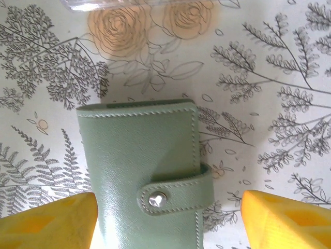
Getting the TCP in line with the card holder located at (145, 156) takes 13 millimetres to the left and 8 millimetres up.
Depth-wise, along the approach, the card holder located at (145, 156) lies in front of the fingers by 25 millimetres.
